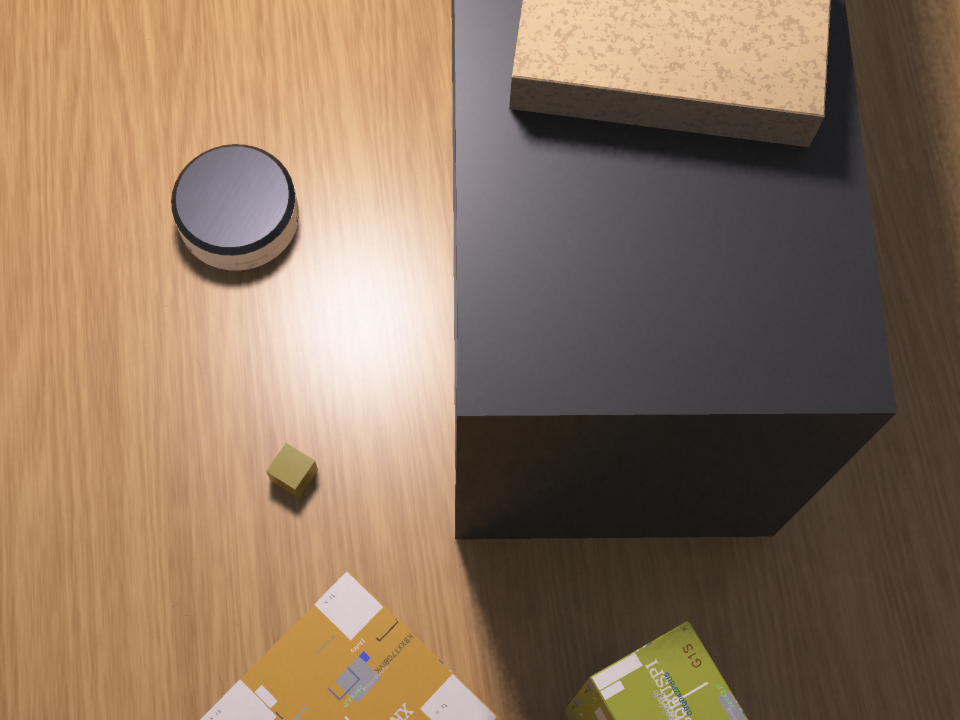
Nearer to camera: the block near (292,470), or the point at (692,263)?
Between the block near (292,470) and the point at (692,263), the one closer to the camera is the point at (692,263).
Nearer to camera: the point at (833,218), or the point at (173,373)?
Between the point at (833,218) and the point at (173,373), the one closer to the camera is the point at (833,218).
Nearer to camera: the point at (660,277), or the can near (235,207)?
Between the point at (660,277) and the can near (235,207), the one closer to the camera is the point at (660,277).
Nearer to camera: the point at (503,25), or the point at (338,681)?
Between the point at (503,25) and the point at (338,681), the one closer to the camera is the point at (503,25).
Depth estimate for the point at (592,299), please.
The camera is separated from the point at (592,299) by 26.6 inches.
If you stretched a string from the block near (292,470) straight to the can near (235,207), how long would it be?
Measured in 3D, the distance from the block near (292,470) to the can near (235,207) is 7.4 inches.
